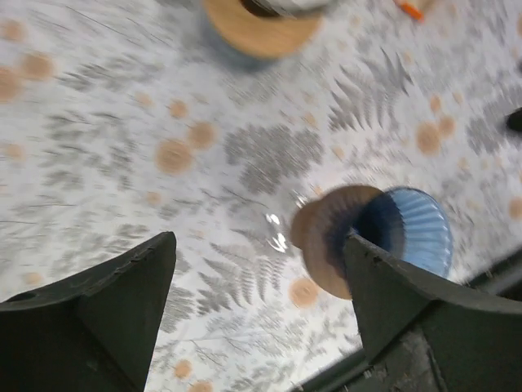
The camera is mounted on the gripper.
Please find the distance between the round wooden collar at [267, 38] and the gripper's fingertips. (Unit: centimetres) approx 20.8 centimetres
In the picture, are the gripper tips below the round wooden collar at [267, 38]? yes
